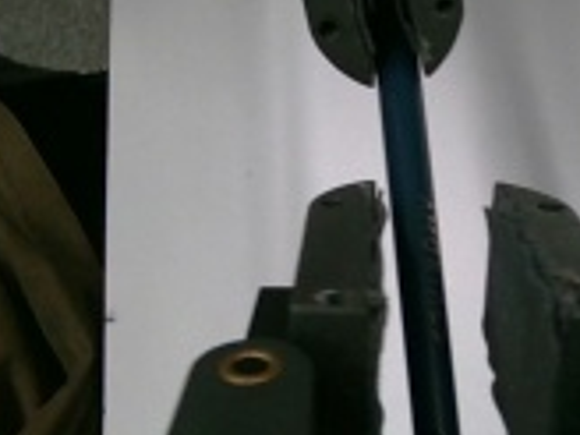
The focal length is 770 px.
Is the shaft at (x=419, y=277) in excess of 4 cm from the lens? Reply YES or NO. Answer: YES
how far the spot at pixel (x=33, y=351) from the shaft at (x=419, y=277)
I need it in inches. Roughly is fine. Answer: Around 10 in.
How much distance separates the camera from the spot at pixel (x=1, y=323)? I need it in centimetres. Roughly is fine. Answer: 32 cm from the camera.
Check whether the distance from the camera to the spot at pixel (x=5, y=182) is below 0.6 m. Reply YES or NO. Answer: YES
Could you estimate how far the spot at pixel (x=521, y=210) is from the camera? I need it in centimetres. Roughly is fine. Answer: Roughly 9 cm.
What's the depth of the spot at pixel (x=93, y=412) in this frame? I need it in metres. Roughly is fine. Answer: I'd estimate 0.31 m.
